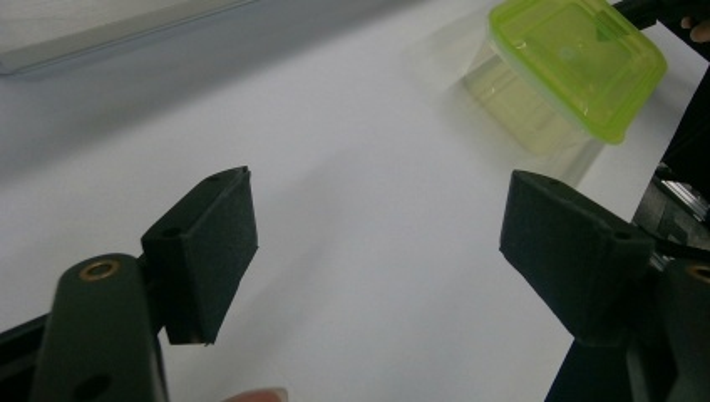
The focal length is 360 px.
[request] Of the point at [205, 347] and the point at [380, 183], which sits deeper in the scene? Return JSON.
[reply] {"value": "point at [380, 183]"}
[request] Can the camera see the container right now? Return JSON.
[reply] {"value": true}
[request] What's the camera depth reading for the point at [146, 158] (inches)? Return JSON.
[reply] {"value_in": 6.5}
